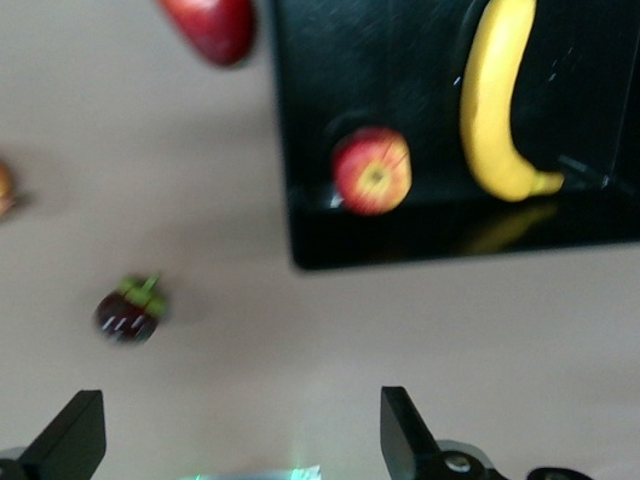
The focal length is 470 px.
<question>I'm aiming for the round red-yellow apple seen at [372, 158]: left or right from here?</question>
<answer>right</answer>
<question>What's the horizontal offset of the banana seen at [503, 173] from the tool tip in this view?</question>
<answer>right: 21.3 centimetres</answer>
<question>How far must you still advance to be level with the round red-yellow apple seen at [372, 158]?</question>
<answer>22.0 centimetres</answer>
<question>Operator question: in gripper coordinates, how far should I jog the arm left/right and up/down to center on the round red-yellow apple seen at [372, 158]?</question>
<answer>right: 8.8 centimetres, then up: 9.3 centimetres</answer>
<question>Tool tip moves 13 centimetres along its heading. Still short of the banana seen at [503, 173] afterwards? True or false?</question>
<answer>true</answer>
